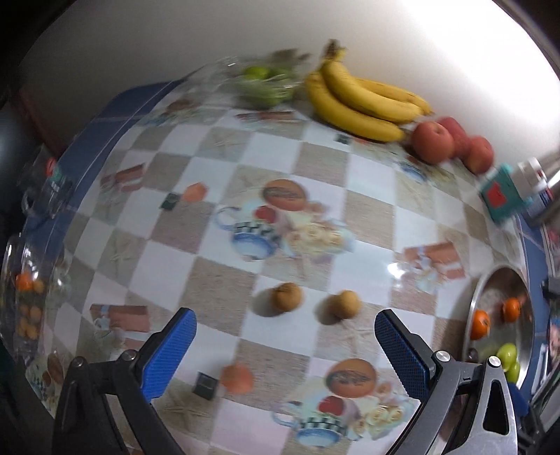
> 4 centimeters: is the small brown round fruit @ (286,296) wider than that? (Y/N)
N
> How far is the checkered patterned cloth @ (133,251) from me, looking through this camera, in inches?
8.0 inches
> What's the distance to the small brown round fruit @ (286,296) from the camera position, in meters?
0.172 meters
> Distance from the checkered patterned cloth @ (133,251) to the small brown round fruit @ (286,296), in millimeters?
180 millimeters
